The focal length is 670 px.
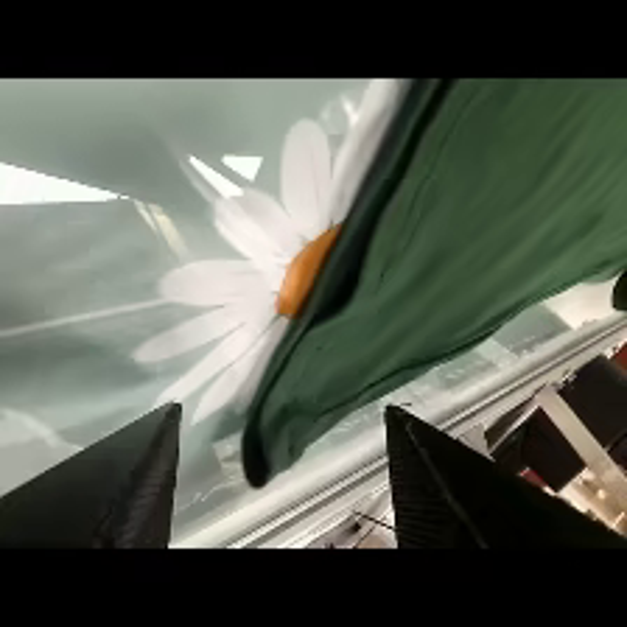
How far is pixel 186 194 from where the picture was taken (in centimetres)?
13.7

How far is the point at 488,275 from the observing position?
30.5cm

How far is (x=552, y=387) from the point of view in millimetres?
632

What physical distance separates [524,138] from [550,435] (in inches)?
20.09

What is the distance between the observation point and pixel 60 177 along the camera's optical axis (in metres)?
0.11

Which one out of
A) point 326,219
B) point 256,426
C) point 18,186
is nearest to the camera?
point 18,186

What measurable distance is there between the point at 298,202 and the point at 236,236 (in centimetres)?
1.9

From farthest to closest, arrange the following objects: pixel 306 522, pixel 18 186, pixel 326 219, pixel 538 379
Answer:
pixel 538 379 → pixel 306 522 → pixel 326 219 → pixel 18 186

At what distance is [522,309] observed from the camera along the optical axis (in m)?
0.39

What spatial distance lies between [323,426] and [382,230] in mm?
127

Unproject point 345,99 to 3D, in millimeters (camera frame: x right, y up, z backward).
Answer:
(12, 50, -150)

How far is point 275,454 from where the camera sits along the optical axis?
28.2cm

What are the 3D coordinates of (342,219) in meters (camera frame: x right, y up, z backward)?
(0.014, 0.029, -0.184)

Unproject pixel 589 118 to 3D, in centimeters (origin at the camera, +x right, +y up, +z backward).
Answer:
(11.0, 7.6, -25.0)

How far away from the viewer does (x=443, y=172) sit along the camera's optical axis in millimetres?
201

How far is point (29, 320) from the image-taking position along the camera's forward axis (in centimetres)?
13.2

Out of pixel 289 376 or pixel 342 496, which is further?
pixel 342 496

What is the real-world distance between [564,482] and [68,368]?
63.0 cm

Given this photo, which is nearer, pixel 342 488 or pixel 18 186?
pixel 18 186

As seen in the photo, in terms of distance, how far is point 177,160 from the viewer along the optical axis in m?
0.13

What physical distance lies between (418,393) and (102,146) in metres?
0.29

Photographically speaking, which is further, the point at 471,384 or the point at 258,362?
the point at 471,384

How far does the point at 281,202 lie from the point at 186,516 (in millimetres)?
154
